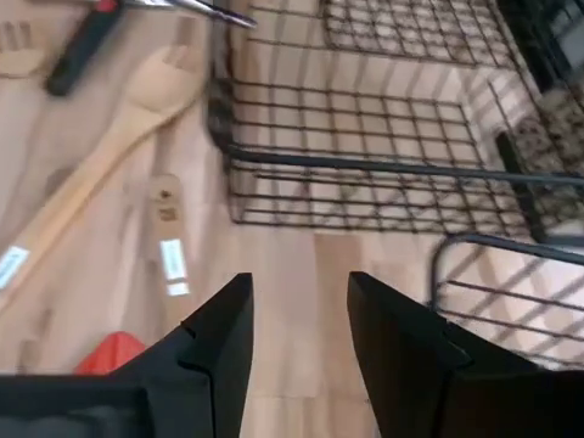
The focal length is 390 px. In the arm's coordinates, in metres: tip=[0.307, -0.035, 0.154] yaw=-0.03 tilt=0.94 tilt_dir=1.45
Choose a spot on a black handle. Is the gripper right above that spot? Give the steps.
Black handle: at (95, 28)
Where the gripper would land: (254, 387)
Error right in the image ~ -0.154 m
Error up in the image ~ 0.287 m
Image right, in the arm's axes = (cos(yaw), sin(yaw)) = (cos(-0.03), sin(-0.03)) = (1.000, -0.030)
Image up, in the arm's axes = (-sin(yaw), cos(yaw)) = (0.030, 1.000)
Move = error right * image right + error up * image up = -0.154 * (1.000, -0.030) + 0.287 * (0.030, 1.000) = (-0.145, 0.292) m
Target = tip + move = (0.307, -0.035) + (-0.145, 0.292) = (0.162, 0.257) m
Length of the move = sqrt((-0.145)**2 + 0.292**2) = 0.326 m
Lined up (within 0.02 m)? 0.326 >= 0.02, so no
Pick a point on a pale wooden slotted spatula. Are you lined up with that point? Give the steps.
Pale wooden slotted spatula: at (162, 89)
Where the gripper would land: (254, 387)
Error right in the image ~ -0.089 m
Error up in the image ~ 0.238 m
Image right, in the arm's axes = (cos(yaw), sin(yaw)) = (cos(-0.03), sin(-0.03)) = (1.000, -0.030)
Image up, in the arm's axes = (-sin(yaw), cos(yaw)) = (0.030, 1.000)
Move = error right * image right + error up * image up = -0.089 * (1.000, -0.030) + 0.238 * (0.030, 1.000) = (-0.082, 0.241) m
Target = tip + move = (0.307, -0.035) + (-0.082, 0.241) = (0.225, 0.206) m
Length of the move = sqrt((-0.082)**2 + 0.241**2) = 0.255 m
Lined up (within 0.02 m)? 0.255 >= 0.02, so no
